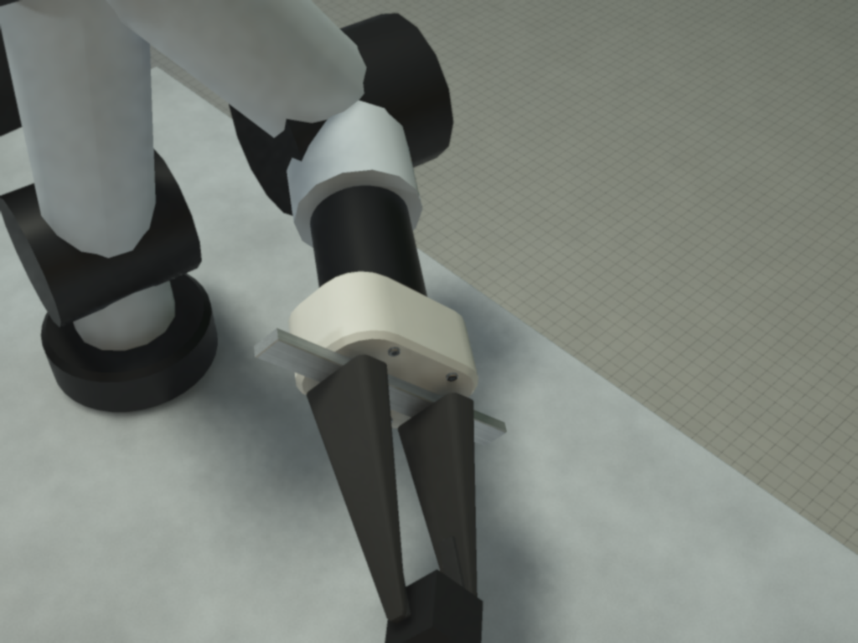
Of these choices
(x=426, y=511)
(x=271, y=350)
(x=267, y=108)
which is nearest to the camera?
(x=271, y=350)

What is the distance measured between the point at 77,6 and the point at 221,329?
1.035ft

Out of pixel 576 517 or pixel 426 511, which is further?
pixel 576 517

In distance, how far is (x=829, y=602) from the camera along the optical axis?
0.55 m

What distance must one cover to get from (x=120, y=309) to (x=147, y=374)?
0.137ft

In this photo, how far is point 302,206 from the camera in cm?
48.8

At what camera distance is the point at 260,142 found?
531 mm

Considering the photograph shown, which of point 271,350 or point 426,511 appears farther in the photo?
point 426,511

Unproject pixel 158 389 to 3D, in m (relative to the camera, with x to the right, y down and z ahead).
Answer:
(-0.160, 0.041, 0.636)

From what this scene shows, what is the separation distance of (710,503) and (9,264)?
490mm

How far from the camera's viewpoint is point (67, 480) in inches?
24.03

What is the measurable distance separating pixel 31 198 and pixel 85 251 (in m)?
0.04

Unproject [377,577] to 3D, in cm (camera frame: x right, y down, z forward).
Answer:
(-1.8, 9.1, 38.0)

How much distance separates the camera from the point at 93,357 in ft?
2.06

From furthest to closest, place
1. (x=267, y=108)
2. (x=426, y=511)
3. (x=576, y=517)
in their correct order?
(x=576, y=517)
(x=267, y=108)
(x=426, y=511)

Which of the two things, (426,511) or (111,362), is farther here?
(111,362)

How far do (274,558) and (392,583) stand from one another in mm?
214

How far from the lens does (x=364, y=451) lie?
39.7 cm

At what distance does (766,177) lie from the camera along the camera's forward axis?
1838mm

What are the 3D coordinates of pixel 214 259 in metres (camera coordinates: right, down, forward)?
(-0.149, -0.043, 0.741)

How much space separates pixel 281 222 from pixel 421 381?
354 mm

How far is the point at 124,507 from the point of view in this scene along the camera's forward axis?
0.60 m

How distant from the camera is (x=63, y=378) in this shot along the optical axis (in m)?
0.64
